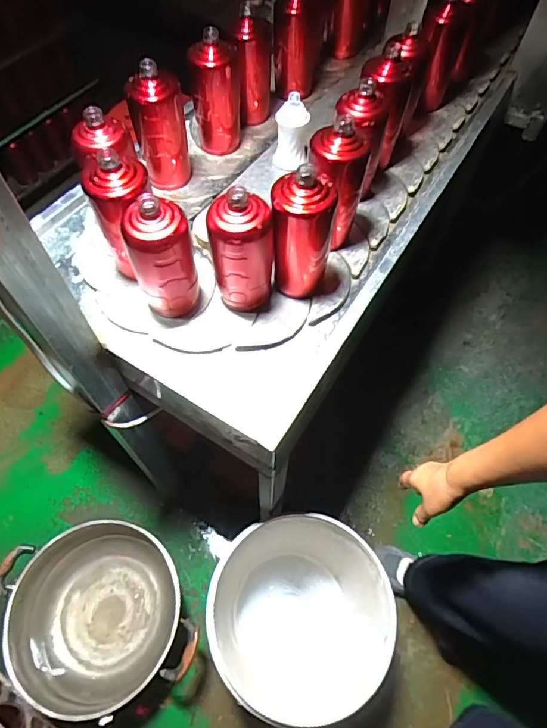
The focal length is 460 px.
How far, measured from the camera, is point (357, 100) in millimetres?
660

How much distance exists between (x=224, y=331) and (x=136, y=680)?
766mm

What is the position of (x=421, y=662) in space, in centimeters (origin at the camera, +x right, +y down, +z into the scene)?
(32.8, 66.0, 105.1)

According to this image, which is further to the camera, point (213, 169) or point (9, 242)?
point (213, 169)

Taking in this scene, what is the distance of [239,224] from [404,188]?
1.375 ft

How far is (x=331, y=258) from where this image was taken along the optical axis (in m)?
0.724

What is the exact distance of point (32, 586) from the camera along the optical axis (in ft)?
3.126

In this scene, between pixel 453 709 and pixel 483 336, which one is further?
pixel 483 336

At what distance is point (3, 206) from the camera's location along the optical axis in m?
0.392

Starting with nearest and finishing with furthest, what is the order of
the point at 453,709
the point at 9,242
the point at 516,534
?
1. the point at 9,242
2. the point at 453,709
3. the point at 516,534

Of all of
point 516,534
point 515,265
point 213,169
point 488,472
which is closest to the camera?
point 488,472

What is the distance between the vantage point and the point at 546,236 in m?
1.619

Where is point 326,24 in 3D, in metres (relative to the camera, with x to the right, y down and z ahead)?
(0.133, -0.852, 1.111)

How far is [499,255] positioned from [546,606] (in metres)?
1.319

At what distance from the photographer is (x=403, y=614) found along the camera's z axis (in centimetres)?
109.2

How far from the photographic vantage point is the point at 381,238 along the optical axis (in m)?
0.744

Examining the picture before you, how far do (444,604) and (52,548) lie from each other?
2.564ft

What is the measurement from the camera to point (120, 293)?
693 mm

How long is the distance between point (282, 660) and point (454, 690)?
1.228ft

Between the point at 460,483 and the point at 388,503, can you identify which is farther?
the point at 388,503

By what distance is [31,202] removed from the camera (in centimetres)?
186.0

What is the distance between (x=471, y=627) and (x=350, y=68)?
1.184 m

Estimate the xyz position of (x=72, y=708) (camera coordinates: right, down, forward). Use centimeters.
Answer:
(-38.8, 66.2, 89.9)
